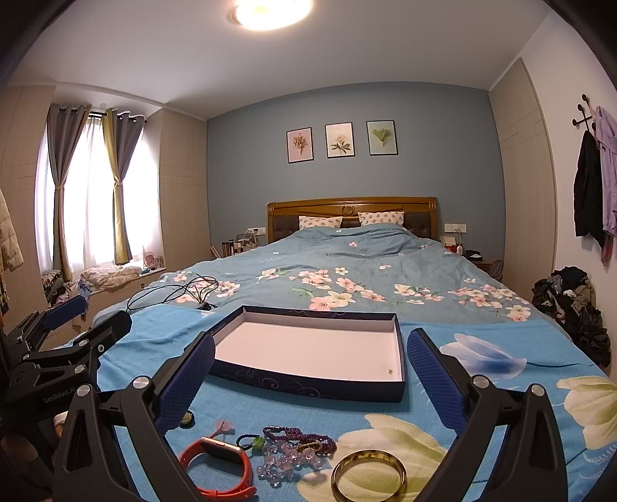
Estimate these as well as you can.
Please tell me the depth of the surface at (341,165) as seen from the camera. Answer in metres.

2.32 m

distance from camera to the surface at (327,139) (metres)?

2.29 m

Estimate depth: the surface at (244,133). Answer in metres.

2.56 m

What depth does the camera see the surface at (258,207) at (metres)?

2.71 m

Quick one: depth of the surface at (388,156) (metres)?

2.15 m

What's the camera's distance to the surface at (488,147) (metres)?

1.76 m

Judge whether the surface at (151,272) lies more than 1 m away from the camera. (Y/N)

Y

